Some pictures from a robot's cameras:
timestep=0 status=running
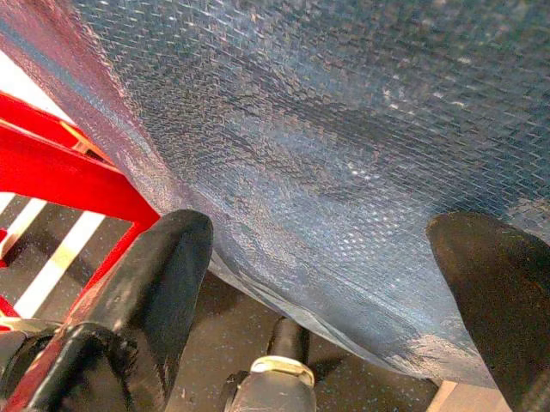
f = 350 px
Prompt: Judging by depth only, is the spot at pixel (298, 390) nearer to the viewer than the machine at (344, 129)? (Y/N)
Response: N

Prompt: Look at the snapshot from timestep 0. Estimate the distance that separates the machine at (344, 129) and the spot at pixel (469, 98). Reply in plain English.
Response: Around 30 millimeters.

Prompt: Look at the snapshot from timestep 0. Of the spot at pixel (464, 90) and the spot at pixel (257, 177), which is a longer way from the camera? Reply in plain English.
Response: That's the spot at pixel (257, 177).

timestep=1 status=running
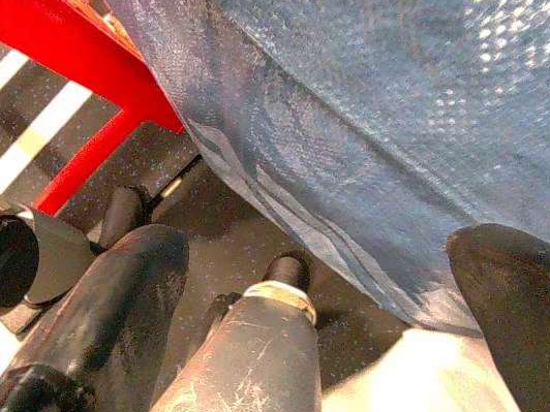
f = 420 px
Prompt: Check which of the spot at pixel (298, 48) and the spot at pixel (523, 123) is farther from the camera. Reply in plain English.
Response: Probably the spot at pixel (298, 48).

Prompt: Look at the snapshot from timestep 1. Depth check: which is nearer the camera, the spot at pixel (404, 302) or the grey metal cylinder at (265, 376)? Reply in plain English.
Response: The grey metal cylinder at (265, 376) is in front.

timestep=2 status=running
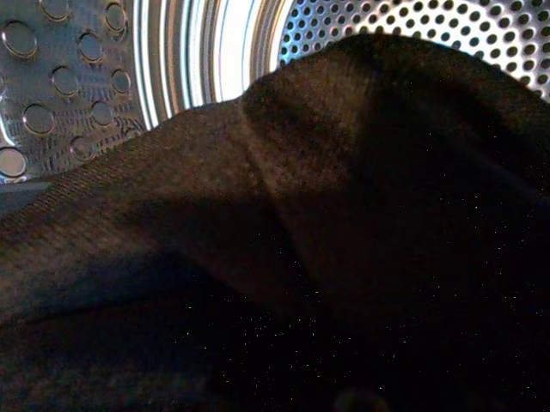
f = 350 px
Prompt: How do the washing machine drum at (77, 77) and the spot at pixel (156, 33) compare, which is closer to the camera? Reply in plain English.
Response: That's the washing machine drum at (77, 77).

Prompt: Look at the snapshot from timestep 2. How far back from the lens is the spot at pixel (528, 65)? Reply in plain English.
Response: I'd estimate 338 millimeters.

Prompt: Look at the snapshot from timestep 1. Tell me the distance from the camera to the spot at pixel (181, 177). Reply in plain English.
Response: The spot at pixel (181, 177) sits about 709 millimeters away.

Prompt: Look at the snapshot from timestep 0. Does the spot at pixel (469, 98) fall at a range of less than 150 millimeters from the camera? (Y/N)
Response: Y

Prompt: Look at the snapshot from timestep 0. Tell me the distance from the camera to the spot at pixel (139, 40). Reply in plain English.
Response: Close to 99 millimeters.

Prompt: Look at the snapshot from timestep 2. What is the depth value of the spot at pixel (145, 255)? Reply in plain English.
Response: Estimated at 66 millimeters.

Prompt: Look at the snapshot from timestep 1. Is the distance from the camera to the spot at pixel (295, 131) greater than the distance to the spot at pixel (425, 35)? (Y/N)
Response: Y

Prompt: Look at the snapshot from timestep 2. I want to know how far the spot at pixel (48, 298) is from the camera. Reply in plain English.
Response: I'd say 65 millimeters.

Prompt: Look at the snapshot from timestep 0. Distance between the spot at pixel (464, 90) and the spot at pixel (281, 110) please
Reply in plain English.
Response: Somewhere around 45 millimeters.

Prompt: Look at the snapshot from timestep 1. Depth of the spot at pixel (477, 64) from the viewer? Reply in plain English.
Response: Roughly 104 millimeters from the viewpoint.

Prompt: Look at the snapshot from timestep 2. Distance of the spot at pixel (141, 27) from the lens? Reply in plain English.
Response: I'd say 350 millimeters.

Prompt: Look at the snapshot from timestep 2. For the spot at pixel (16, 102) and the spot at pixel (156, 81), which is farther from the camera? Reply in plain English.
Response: Probably the spot at pixel (156, 81).

